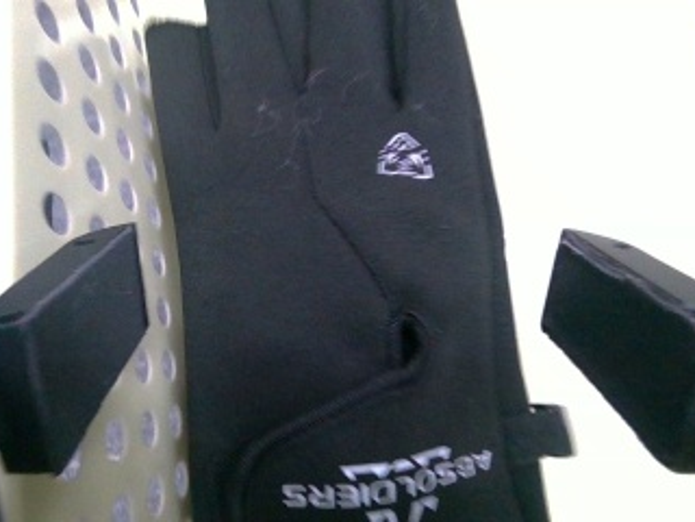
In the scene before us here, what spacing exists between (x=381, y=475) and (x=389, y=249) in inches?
2.04

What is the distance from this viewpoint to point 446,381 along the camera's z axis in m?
0.113

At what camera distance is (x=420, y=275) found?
0.381ft

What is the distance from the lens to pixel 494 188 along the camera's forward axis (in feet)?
0.426

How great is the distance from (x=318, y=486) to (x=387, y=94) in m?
0.099

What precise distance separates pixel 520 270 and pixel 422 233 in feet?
0.149

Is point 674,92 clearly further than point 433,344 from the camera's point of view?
Yes

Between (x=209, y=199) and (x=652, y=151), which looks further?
(x=652, y=151)

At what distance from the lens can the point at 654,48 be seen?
166 millimetres

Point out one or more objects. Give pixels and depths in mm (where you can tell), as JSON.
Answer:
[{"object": "black fabric glove", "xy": [333, 270], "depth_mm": 115}, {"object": "holed basket wall", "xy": [72, 140]}]

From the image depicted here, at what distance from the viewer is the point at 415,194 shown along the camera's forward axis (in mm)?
122

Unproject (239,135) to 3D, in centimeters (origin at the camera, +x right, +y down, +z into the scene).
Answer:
(-2.9, -3.4, 12.5)

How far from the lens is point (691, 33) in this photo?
0.551 ft

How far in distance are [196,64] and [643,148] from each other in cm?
14.3

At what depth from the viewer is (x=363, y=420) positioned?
0.354 ft

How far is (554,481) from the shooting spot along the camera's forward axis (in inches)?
5.33

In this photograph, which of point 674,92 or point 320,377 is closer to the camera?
point 320,377

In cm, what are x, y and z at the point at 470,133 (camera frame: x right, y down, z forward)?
(3.3, -3.4, 12.9)
